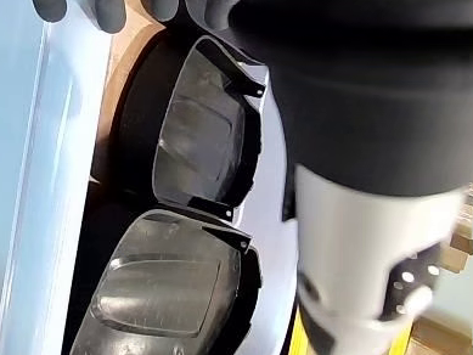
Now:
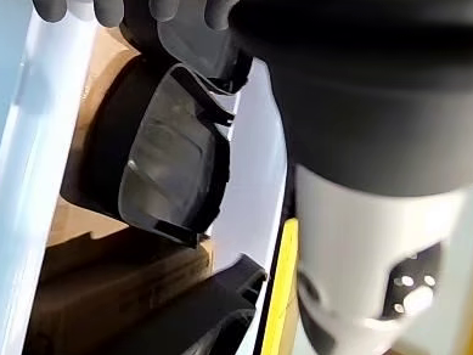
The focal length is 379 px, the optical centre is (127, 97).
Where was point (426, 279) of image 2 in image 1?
on the gripper
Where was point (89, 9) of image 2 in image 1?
moved
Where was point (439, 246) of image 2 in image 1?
on the gripper
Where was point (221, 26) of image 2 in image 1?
on the gripper
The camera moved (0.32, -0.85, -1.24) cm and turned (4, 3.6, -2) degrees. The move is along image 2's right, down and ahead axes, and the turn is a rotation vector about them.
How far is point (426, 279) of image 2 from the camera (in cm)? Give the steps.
In image 1: it moves with the camera, so can't triangulate
Depth ≈ 6.4 cm
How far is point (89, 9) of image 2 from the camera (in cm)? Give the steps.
In image 1: it moved, so can't triangulate
Depth ≈ 18.9 cm
